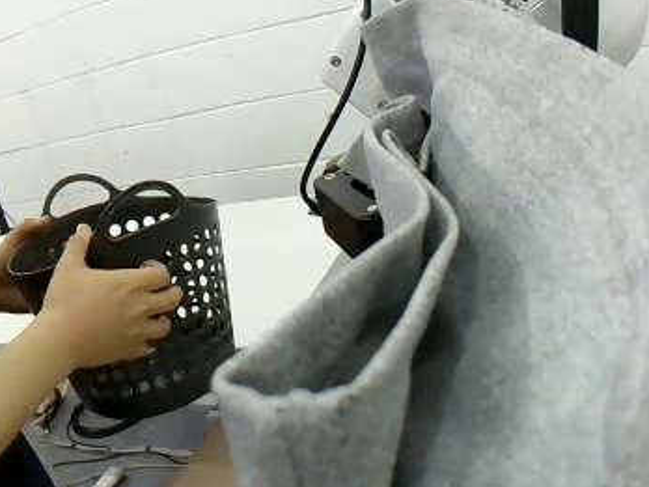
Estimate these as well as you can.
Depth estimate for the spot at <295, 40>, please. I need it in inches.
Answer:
68.3 in or so.
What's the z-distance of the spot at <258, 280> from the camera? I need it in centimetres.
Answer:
About 107.5 cm from the camera.
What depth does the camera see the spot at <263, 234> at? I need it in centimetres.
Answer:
It's 125.5 cm away.
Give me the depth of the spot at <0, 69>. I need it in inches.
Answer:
Maybe 80.3 in.
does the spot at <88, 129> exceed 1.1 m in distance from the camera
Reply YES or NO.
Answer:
YES
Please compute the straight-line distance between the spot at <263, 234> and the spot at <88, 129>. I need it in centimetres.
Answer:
They're about 105.2 cm apart.
